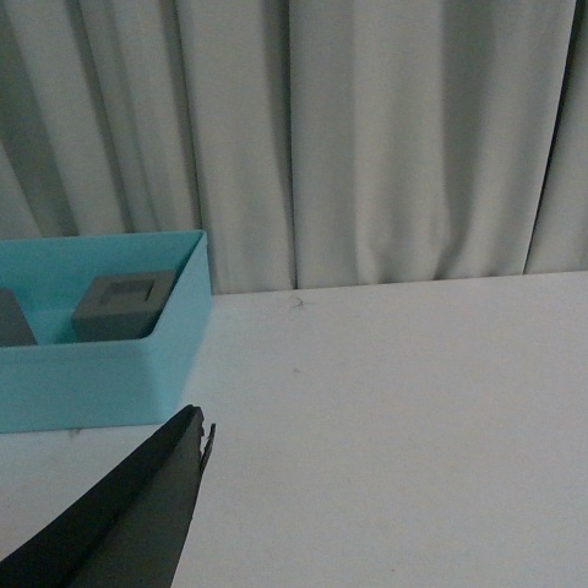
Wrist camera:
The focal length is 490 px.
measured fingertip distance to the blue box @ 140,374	37.2 cm
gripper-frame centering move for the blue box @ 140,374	18.3 cm to the left, then 19.8 cm down
